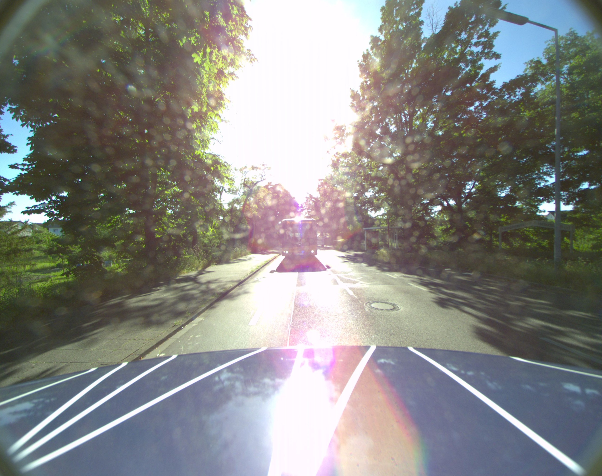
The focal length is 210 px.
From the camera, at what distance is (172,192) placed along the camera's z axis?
1155cm

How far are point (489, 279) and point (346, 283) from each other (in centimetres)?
525

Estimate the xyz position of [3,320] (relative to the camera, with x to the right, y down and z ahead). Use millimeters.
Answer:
(-5439, 1455, 3855)

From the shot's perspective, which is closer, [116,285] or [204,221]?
[116,285]

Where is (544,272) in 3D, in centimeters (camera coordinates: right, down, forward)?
(728, 97, 636)

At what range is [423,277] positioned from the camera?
880cm

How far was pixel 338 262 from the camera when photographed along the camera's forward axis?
1392 centimetres

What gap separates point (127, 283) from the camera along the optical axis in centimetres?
643

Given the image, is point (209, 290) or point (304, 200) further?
point (304, 200)

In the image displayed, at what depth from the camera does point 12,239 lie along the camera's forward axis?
9338mm

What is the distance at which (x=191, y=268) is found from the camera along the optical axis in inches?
392

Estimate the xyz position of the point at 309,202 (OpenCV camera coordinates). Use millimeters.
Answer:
(1761, -8822, 49376)

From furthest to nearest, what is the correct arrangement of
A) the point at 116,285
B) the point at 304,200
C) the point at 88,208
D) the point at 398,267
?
the point at 304,200, the point at 398,267, the point at 88,208, the point at 116,285

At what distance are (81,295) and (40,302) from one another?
2.06ft

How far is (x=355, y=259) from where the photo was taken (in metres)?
16.0

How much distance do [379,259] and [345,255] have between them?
6199 millimetres

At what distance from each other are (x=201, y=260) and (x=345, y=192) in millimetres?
22571

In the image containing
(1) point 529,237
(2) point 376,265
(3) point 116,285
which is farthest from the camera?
(1) point 529,237

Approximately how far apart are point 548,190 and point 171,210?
20037 millimetres

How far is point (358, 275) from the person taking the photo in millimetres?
9402

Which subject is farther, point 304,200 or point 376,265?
point 304,200

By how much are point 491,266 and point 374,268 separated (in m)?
4.79

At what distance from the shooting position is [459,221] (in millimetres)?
20272
